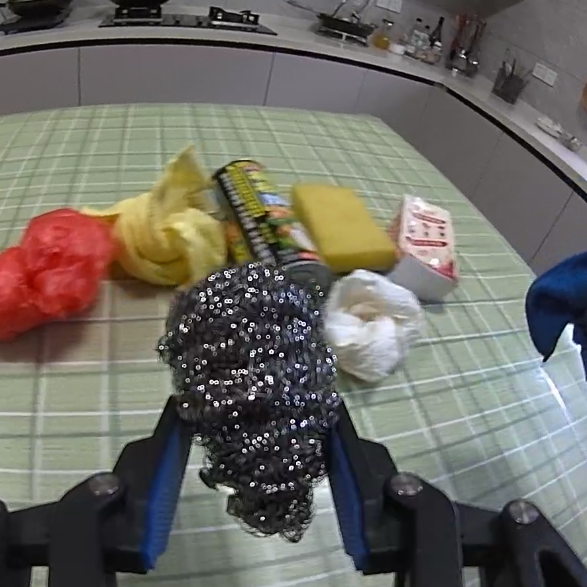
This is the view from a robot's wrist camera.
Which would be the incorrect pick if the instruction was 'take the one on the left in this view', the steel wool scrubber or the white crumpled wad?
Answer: The white crumpled wad.
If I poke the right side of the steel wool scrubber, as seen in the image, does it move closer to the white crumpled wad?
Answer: No.
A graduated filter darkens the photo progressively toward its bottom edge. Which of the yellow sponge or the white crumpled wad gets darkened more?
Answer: The white crumpled wad.
